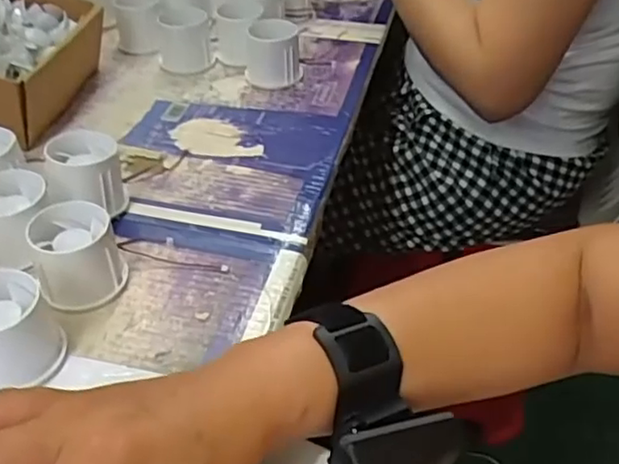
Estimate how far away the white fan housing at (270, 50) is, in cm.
64.2
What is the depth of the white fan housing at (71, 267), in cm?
42.2
